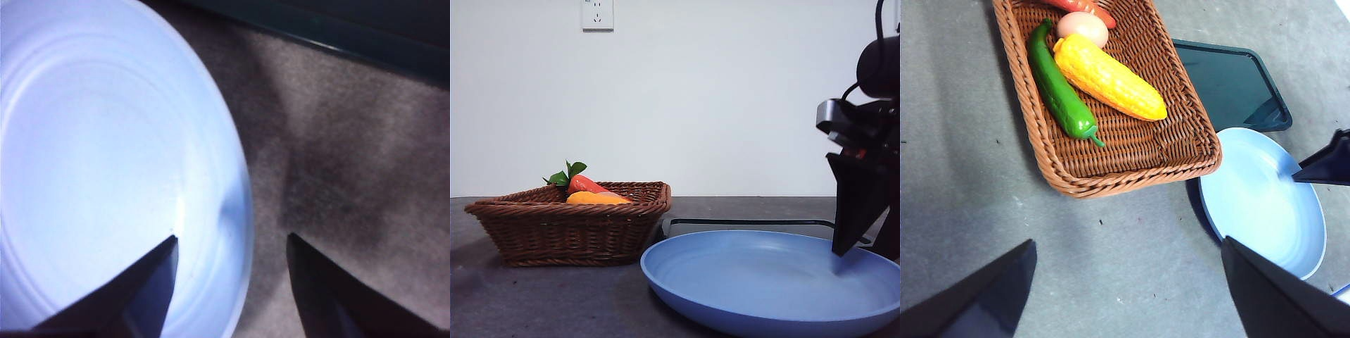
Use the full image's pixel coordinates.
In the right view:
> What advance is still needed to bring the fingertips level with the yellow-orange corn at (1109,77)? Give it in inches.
9.2 inches
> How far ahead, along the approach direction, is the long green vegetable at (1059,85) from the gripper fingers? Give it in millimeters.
213 millimeters
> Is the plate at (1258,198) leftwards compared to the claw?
no
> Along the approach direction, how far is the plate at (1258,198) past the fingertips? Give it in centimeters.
27.7 centimeters
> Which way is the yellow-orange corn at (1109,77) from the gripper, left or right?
left
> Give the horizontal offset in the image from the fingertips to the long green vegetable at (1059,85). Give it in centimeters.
7.0 centimeters to the left
